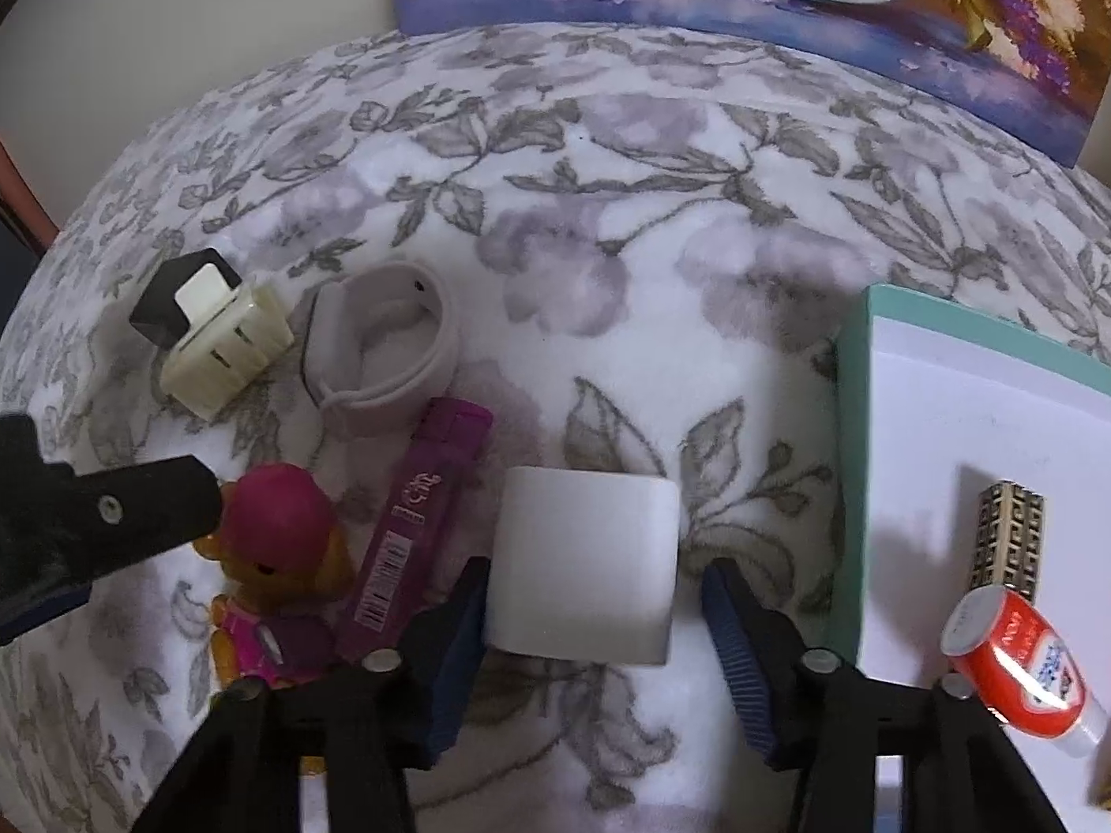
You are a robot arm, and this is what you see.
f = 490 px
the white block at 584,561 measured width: 4 cm
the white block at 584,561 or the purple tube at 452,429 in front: the white block
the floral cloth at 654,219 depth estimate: 16 cm
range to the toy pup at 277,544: 10 cm
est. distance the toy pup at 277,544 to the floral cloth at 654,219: 16 cm
